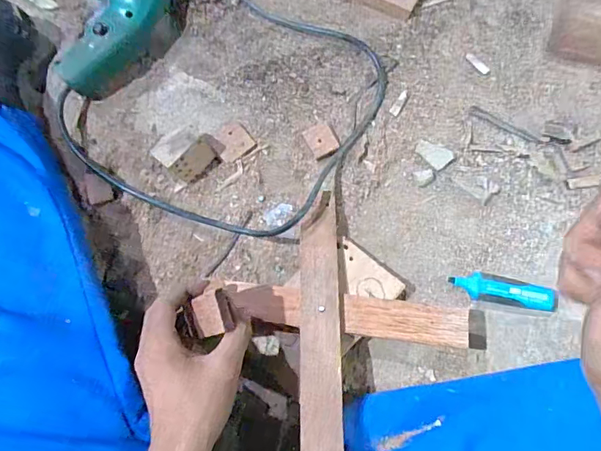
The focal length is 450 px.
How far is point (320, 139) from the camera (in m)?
0.491
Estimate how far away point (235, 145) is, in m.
0.497
